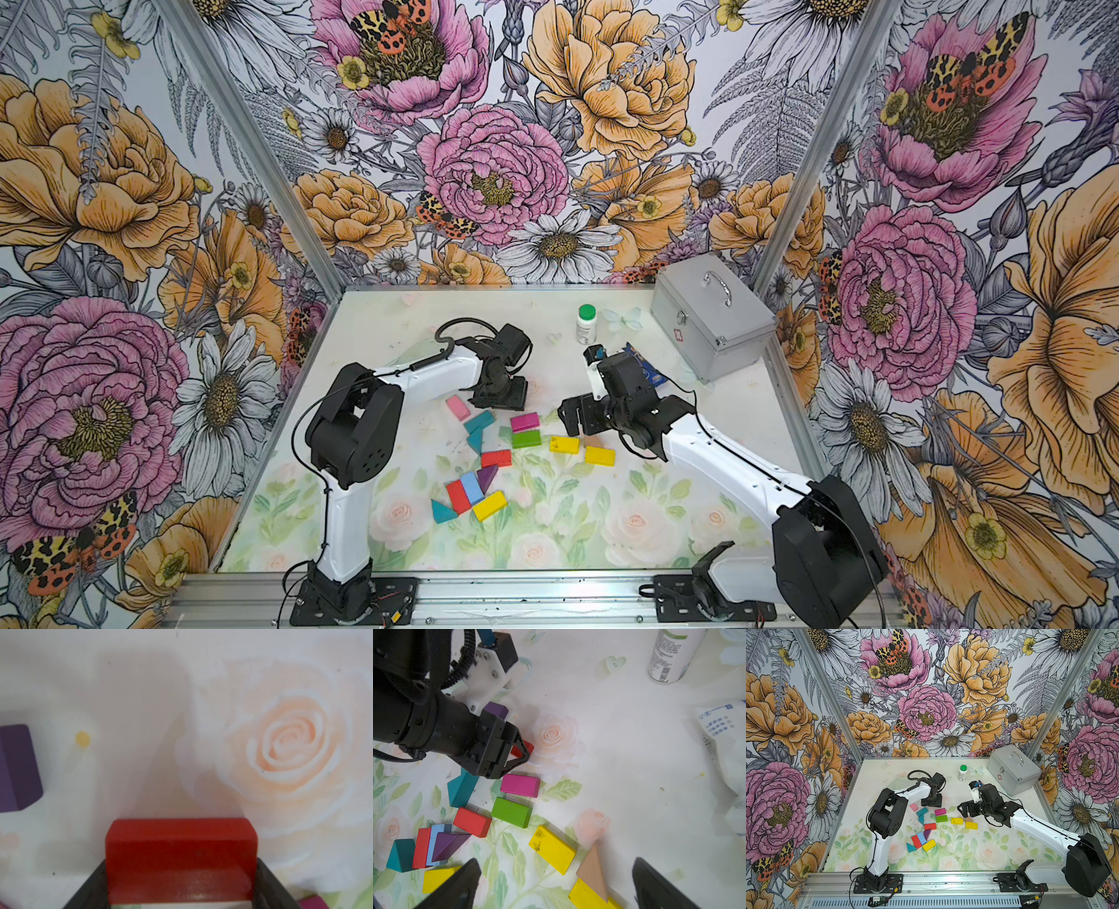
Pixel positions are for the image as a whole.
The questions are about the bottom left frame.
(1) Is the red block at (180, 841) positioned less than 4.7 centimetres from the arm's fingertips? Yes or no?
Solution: yes
